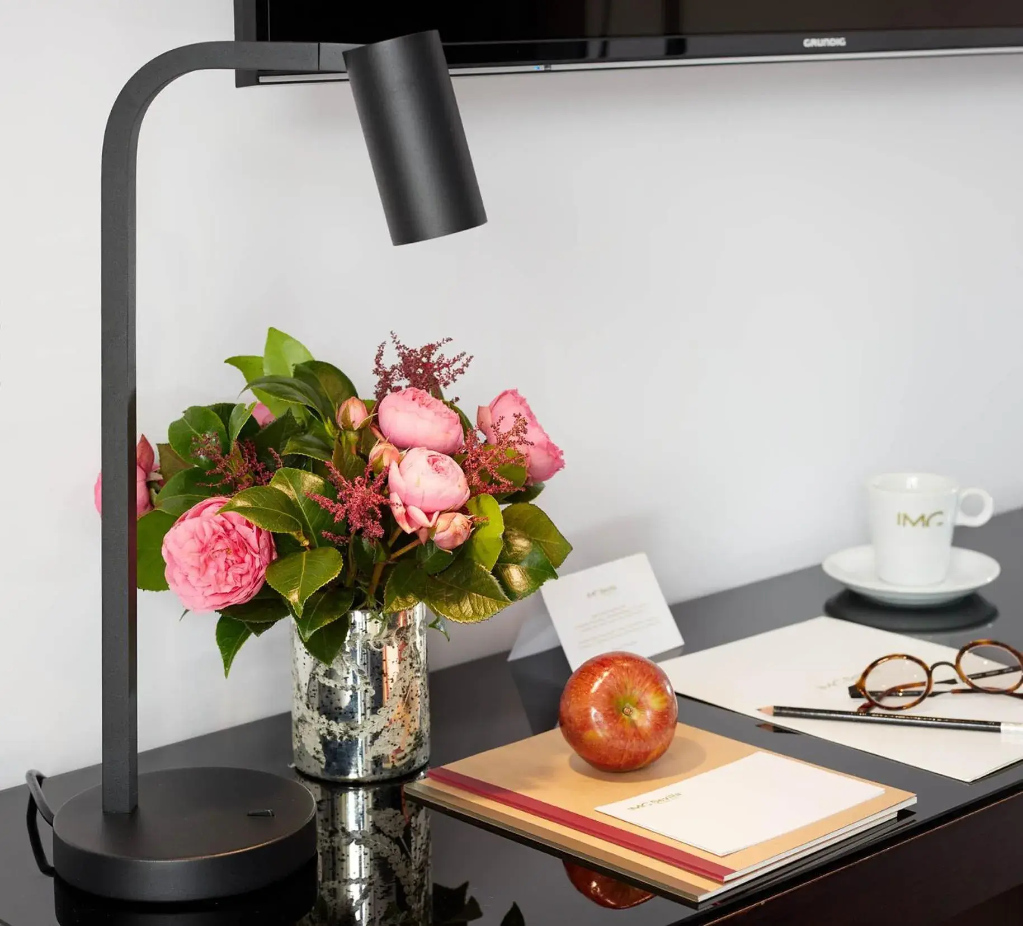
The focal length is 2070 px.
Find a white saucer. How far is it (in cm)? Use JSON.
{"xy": [909, 596], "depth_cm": 168.8}
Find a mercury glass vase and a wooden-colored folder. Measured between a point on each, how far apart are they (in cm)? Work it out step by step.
Mercury glass vase: at (363, 700), depth ≈ 132.7 cm
Wooden-colored folder: at (642, 854), depth ≈ 120.9 cm
Gap in the image plane ≈ 18.8 cm
Depth gap = 132.7 − 120.9 = 11.8 cm
Straight-line distance = √(gap in the image plane² + depth gap²) = √(18.8² + 11.8²) = 22.2 cm
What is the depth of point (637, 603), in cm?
158.8
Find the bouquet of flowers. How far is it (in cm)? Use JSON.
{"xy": [346, 501], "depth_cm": 124.6}
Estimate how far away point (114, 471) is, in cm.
117.8
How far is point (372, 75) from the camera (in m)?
1.124
